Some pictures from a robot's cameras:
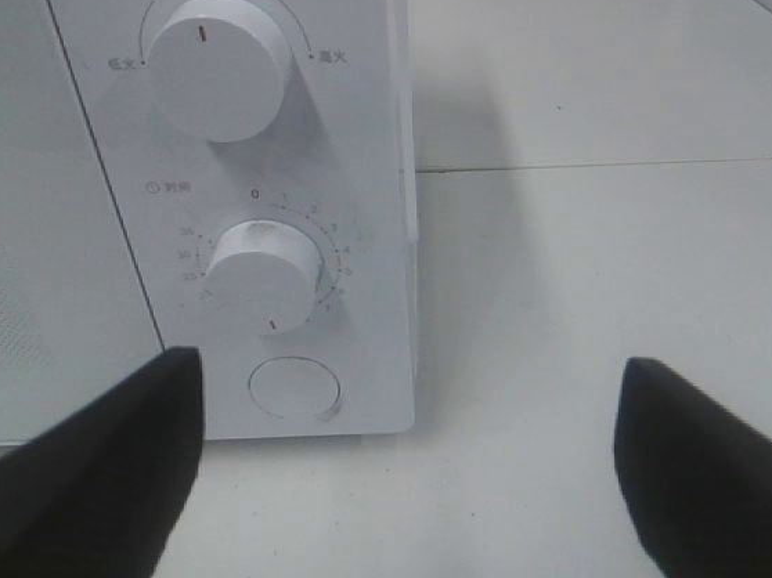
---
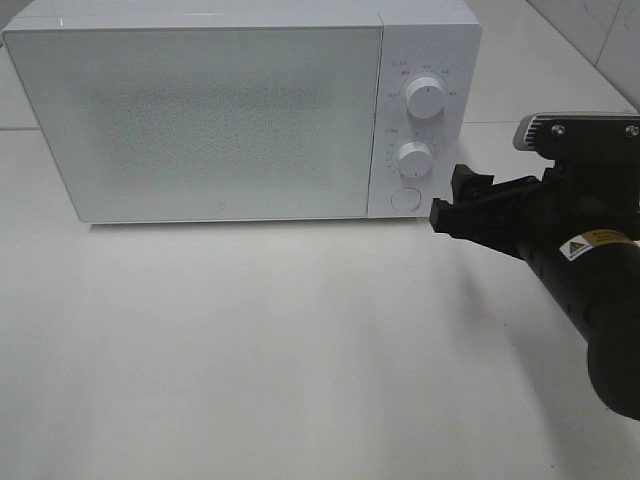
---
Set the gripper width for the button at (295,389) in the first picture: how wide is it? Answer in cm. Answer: 3.6 cm
